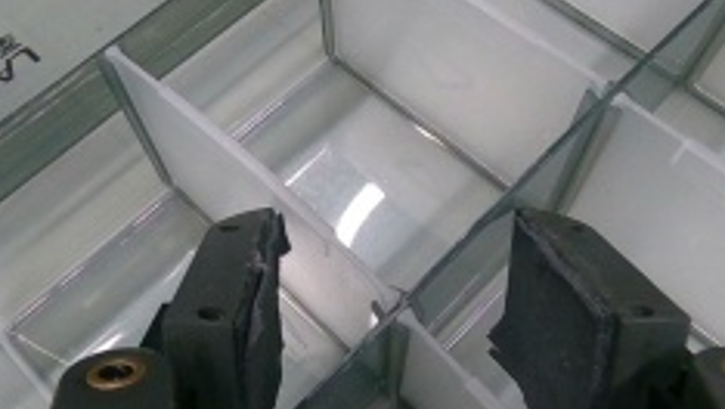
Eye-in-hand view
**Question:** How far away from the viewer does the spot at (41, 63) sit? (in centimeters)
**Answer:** 16.7 cm

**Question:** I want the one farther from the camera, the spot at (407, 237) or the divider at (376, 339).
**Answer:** The spot at (407, 237)

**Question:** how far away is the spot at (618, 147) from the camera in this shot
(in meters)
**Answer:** 0.112 m

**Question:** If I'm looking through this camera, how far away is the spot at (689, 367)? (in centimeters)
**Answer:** 6.1 cm

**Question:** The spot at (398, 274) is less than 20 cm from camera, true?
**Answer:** Yes

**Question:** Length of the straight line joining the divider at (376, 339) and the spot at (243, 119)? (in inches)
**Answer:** 3.4 in

